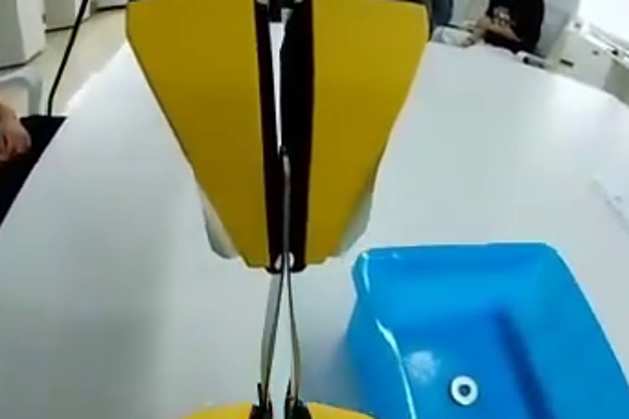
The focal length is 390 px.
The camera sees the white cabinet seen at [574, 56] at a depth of 234.7 cm.
